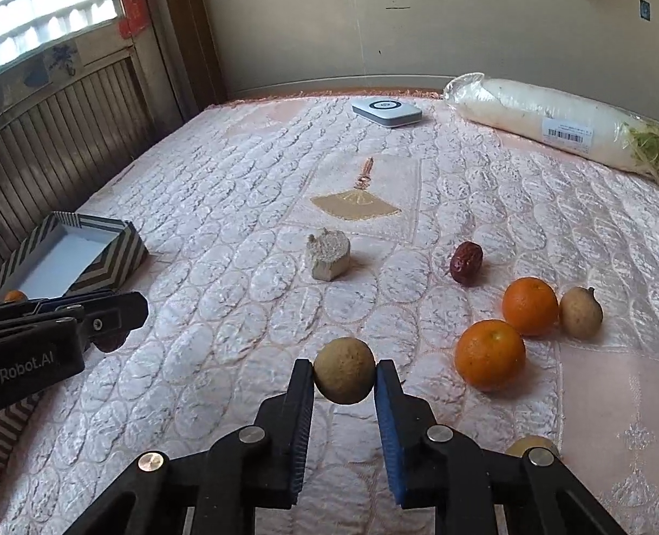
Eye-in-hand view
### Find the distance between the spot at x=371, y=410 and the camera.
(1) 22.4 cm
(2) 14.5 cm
2

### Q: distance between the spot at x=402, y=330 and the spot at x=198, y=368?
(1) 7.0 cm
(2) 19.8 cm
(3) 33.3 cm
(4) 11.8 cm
4

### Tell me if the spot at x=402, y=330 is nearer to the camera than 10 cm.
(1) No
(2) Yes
1

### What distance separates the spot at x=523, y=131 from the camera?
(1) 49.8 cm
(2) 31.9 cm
2

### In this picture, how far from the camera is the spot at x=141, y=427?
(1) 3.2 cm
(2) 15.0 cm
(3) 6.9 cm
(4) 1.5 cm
2

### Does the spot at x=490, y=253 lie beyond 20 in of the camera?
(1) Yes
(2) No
2

